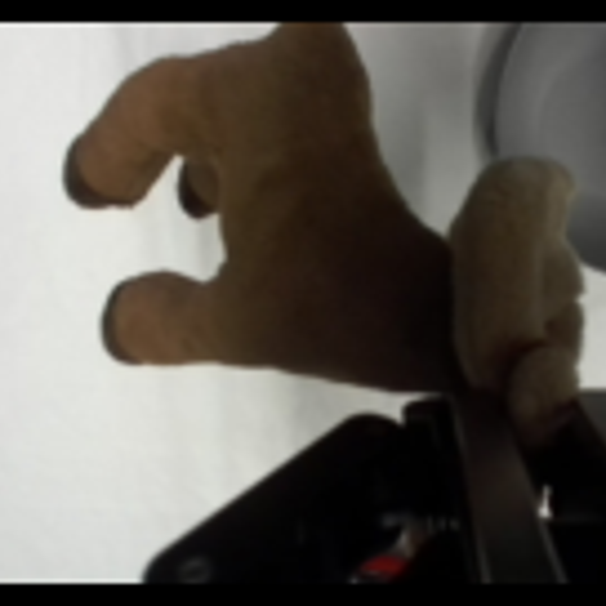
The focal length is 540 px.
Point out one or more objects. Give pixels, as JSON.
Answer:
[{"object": "deer", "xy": [314, 238]}]

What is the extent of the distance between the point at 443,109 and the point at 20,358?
327 mm

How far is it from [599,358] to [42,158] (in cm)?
38.6

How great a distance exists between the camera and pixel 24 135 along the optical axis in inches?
14.38

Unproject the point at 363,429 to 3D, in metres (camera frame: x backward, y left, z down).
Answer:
(-0.107, -0.012, 0.026)

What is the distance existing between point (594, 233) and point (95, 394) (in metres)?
0.35

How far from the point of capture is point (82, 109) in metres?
0.36

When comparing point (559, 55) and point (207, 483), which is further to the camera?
point (207, 483)

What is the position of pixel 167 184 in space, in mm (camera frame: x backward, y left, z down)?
(-359, 85, -75)

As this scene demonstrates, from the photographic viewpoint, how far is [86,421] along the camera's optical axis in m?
0.40

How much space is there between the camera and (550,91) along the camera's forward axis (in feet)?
1.02

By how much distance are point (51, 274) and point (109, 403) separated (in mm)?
95

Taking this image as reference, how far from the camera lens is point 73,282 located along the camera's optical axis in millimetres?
382

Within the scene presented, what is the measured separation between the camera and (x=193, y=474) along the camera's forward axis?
0.40m

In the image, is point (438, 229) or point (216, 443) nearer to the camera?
point (438, 229)

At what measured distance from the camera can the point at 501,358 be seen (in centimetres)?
11.2

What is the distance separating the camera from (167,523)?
0.41 metres

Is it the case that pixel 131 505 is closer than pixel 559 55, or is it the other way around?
pixel 559 55
